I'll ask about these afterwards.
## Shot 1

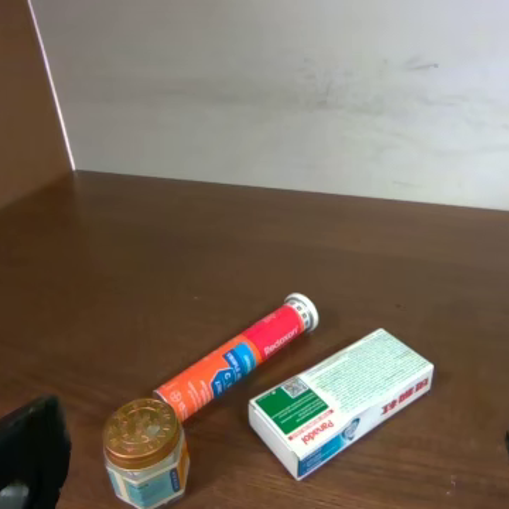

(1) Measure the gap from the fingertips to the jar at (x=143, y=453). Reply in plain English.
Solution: 6.6 in.
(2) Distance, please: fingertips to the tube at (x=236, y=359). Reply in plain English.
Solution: Distance is 9.2 in.
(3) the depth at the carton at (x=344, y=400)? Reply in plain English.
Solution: I'd estimate 11.2 in.
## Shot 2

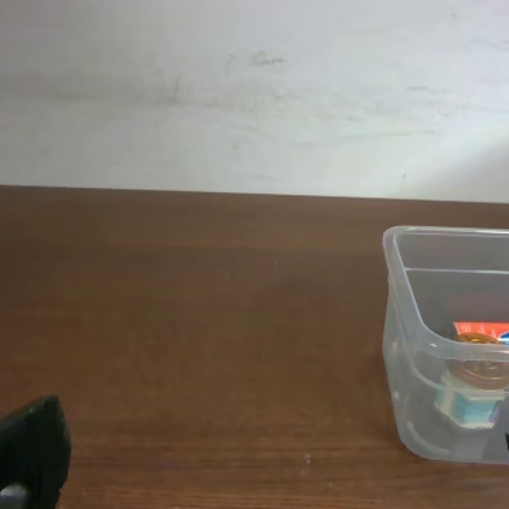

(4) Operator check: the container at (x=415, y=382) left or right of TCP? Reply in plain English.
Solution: Pretty sure it's right.
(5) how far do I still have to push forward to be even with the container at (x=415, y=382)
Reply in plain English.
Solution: Roughly 4.9 in ahead of the tips.
